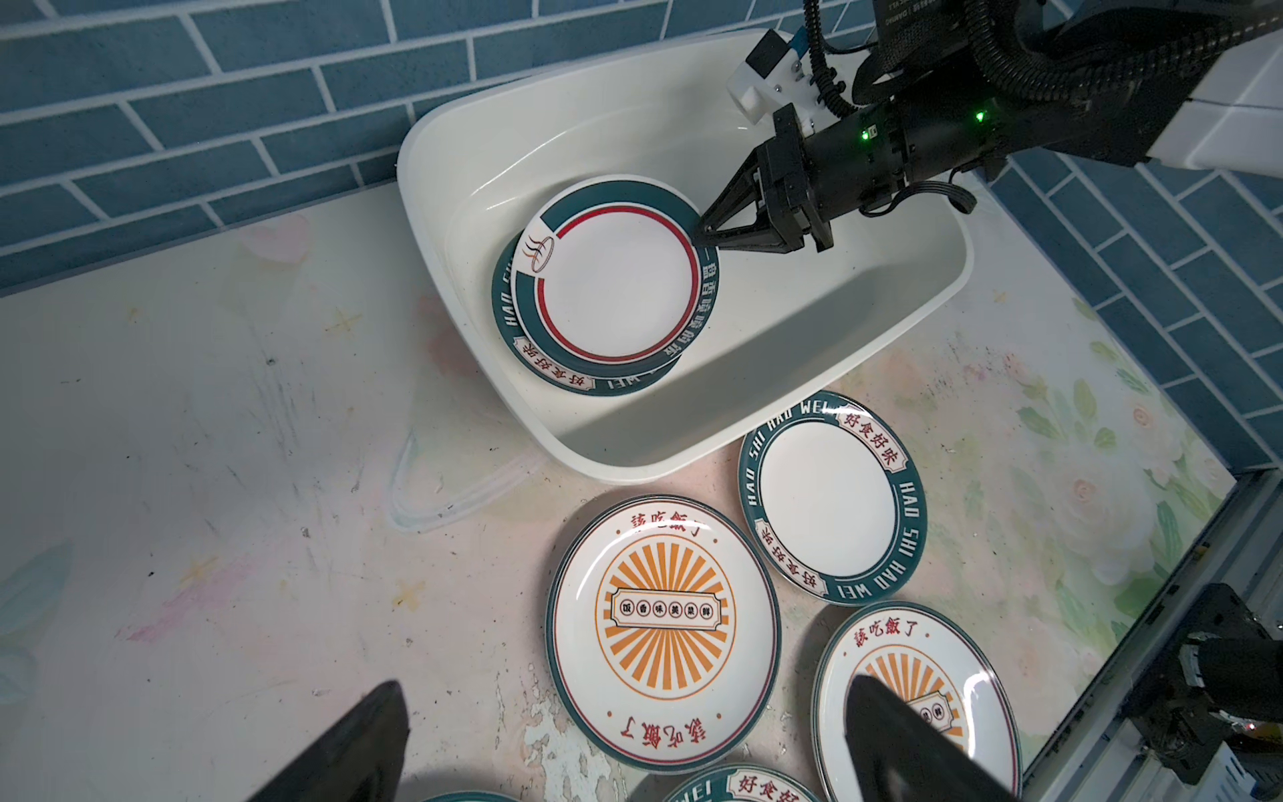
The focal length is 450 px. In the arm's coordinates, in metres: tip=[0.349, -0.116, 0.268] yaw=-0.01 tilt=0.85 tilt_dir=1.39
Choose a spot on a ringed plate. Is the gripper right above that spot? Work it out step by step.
Ringed plate: at (614, 278)
Spot straight below the gripper: (560, 632)
Error right in the picture: about 0.031 m
Error up in the picture: about 0.274 m
Picture right, in the arm's axes = (cos(yaw), sin(yaw)) = (cos(-0.01), sin(-0.01)) = (1.000, -0.010)
Picture up, in the arm's axes = (-sin(yaw), cos(yaw)) = (0.010, 1.000)
Move = error right * picture right + error up * picture up = 0.031 * (1.000, -0.010) + 0.274 * (0.010, 1.000) = (0.034, 0.274) m
New position = tip + move = (0.349, -0.116) + (0.034, 0.274) = (0.383, 0.158) m
Length of the move = sqrt(0.034^2 + 0.274^2) = 0.276 m
Lined up (within 0.02 m)? 0.276 >= 0.02, so no
